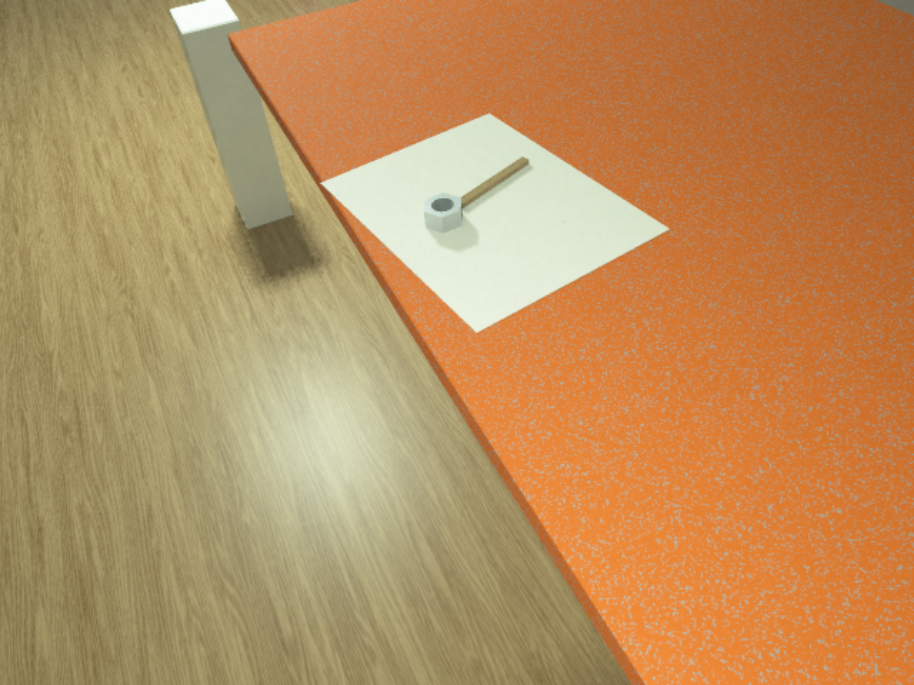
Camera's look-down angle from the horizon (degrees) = 45
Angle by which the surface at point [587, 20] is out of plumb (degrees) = 90
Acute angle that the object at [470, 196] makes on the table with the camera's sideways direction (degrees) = 46
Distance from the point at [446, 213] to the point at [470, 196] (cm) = 6
